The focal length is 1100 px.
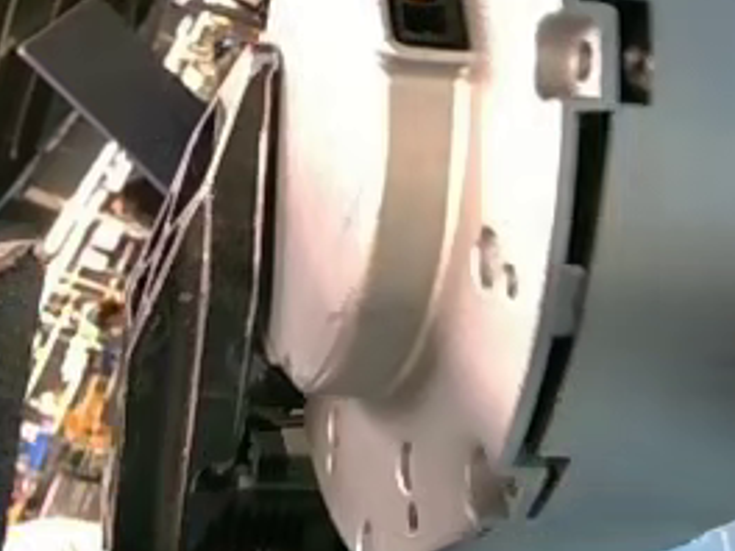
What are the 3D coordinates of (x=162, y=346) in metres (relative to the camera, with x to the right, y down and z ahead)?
(-0.025, 0.009, 0.131)

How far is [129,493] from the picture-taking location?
13.8 centimetres

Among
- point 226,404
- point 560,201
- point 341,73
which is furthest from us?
point 226,404

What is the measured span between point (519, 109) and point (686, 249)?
0.016 m

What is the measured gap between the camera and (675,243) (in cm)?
8.3

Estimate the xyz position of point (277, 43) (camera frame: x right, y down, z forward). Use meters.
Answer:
(-0.010, -0.026, 0.121)

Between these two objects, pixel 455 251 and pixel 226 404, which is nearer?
pixel 455 251

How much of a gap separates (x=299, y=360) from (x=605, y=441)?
0.114 feet

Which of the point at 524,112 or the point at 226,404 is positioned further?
the point at 226,404

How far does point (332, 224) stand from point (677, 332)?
0.111ft

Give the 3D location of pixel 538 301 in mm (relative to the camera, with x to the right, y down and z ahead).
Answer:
(12, 2, 82)

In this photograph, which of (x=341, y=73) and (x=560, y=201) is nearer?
(x=560, y=201)

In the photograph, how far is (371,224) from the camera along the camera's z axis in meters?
0.094

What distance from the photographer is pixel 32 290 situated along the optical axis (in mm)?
94

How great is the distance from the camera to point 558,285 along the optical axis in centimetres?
8.2

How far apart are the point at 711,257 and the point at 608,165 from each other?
0.036 feet

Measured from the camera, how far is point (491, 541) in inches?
3.80

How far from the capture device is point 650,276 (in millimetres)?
83

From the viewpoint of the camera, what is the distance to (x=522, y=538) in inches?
3.84

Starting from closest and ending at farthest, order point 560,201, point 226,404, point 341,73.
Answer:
1. point 560,201
2. point 341,73
3. point 226,404

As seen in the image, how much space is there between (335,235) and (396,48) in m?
0.020

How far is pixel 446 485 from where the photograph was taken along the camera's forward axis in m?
0.096
